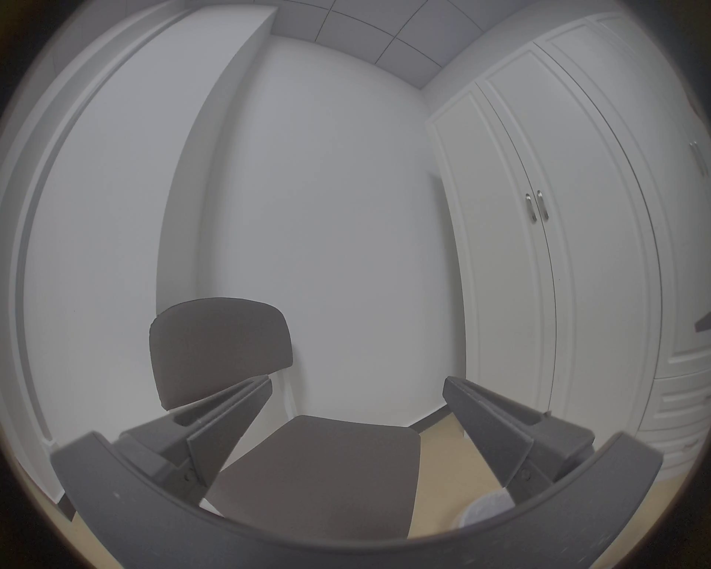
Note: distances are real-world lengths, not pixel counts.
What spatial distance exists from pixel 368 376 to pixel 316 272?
50.1cm

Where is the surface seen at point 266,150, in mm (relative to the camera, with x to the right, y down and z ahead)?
(-385, -588, 685)

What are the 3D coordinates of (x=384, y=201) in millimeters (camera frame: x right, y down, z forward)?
(153, -435, 947)

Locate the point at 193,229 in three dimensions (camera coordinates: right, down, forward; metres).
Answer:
(-0.565, -0.197, 0.535)

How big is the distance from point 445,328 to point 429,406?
469 mm

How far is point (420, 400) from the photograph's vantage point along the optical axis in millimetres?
925

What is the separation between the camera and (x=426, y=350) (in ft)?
3.177

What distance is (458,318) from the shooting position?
3.704 feet

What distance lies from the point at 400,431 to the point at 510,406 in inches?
19.20

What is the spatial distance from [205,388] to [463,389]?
43.4 centimetres

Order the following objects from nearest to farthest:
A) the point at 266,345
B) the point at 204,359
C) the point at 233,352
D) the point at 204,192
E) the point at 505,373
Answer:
the point at 204,359 → the point at 233,352 → the point at 266,345 → the point at 204,192 → the point at 505,373

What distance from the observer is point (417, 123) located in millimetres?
1239

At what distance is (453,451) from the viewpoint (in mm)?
696

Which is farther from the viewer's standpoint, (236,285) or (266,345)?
(236,285)

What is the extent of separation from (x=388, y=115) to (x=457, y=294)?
53.05 inches

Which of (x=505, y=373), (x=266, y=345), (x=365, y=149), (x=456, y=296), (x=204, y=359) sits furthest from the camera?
(x=456, y=296)

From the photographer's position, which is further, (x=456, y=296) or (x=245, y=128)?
(x=456, y=296)

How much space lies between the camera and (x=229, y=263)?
594mm

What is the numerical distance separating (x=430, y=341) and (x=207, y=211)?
1.189 metres

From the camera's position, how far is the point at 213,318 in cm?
35.6

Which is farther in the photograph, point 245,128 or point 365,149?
point 365,149

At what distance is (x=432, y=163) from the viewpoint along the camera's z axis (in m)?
1.220

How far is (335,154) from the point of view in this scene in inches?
33.19
